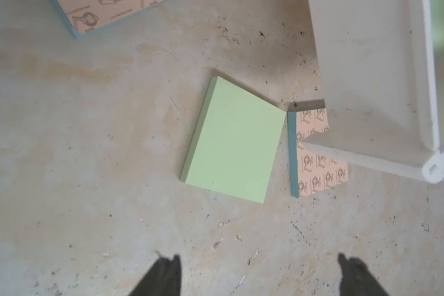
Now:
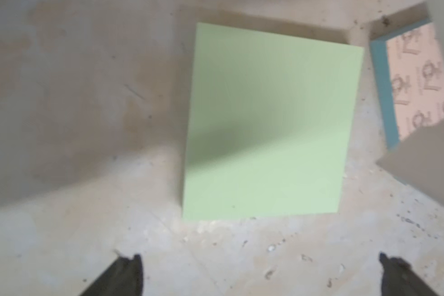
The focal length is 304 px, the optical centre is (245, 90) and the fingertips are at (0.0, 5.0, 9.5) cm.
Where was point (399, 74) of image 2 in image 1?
[300, 131]
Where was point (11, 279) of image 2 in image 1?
[68, 202]
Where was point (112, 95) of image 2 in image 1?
[162, 101]
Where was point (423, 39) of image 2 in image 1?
[312, 117]
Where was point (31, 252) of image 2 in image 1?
[87, 186]
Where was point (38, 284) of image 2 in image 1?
[82, 211]
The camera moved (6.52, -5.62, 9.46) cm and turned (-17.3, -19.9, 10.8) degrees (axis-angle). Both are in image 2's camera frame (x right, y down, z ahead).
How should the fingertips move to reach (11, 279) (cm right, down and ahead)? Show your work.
Same point in image 1: (68, 202)
Lens distortion: small
Corrected for the turn = (68, 202) rotated by (17.3, 19.9, -10.8) degrees = (208, 115)
Disparity in x = 208 - 11 = 197 px
Pixels from centre = 208 - 245 = -37 px
Depth = (focal length · move right - pixels from centre · move ahead) / disparity = (304 · 6.52 - (-37) · 9.46) / 197 = (1982.08 - (-350.02)) / 197 = 2332.1 / 197 = 11.8 cm
Right of the camera ≈ -9.1 cm
Down from the camera ≈ 6.9 cm
From the fingertips = (right, down, depth) - fingertips = (-9.1, 6.9, 11.8) - (0.0, 5.0, 9.5) = (-9.1, 1.9, 2.3) cm
If I closed now, would that point be between the fingertips? no
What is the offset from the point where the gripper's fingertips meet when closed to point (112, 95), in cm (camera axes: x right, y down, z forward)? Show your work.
Same point in image 1: (162, 101)
Lens distortion: small
Corrected for the turn = (162, 101) rotated by (17.3, 19.9, -10.8) degrees = (264, 14)
Disparity in x = 264 - 112 = 152 px
Pixels from centre = 264 - 245 = 19 px
Depth = (focal length · move right - pixels from centre · move ahead) / disparity = (304 · 6.52 - 19 · 9.46) / 152 = (1982.08 - 179.74) / 152 = 1802.34 / 152 = 11.9 cm
Right of the camera = (x - centre x) · depth / focal length = (112 - 245) · 11.9 / 304 = -5.2 cm
Down from the camera = (y - centre y) · depth / focal length = (95 - 90) · 11.9 / 304 = 0.2 cm
From the fingertips = (right, down, depth) - fingertips = (-5.2, 0.2, 11.9) - (0.0, 5.0, 9.5) = (-5.2, -4.8, 2.4) cm
If I closed now, would that point be between the fingertips? no
